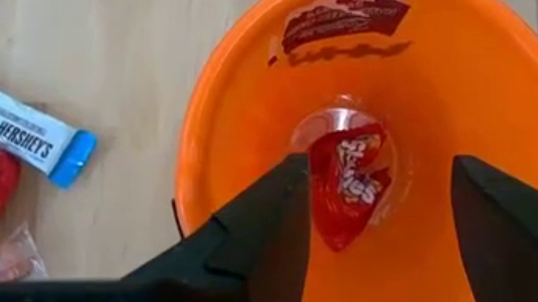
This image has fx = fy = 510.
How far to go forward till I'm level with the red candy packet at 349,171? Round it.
7 in
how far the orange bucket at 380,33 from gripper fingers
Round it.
6 in
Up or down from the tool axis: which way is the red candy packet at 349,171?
down
